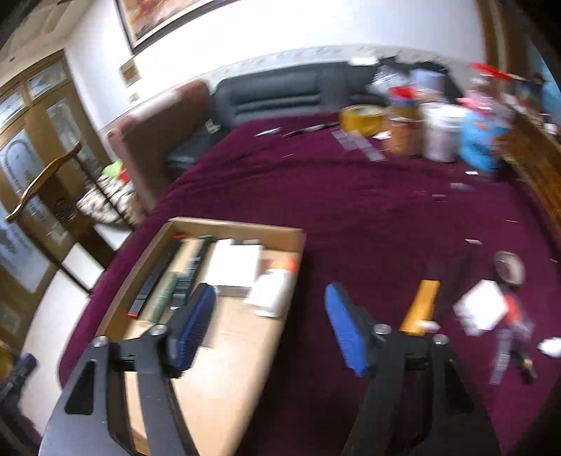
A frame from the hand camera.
need distance the yellow-handled utility knife located at [421, 309] to the shallow brown cardboard tray located at [210, 368]
I need it in meters. Leave out the unit. -> 0.217
Work out which of the surface at [442, 128] and the yellow-handled utility knife located at [421, 309] is closer to the camera. -> yellow-handled utility knife located at [421, 309]
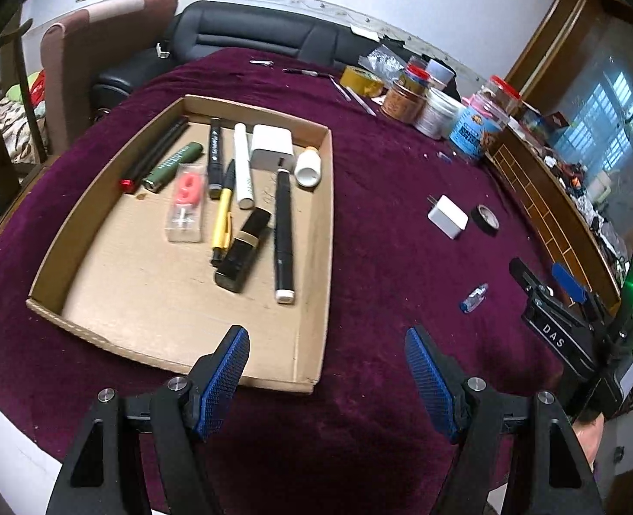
need distance the white charger located at [448, 217] to the small blue tube located at [473, 298]
I need it in meters. Leave out the unit. -> 0.112
Work out which of the surface at [282, 155] and the white charger located at [448, 217] is closer to the camera. -> surface at [282, 155]
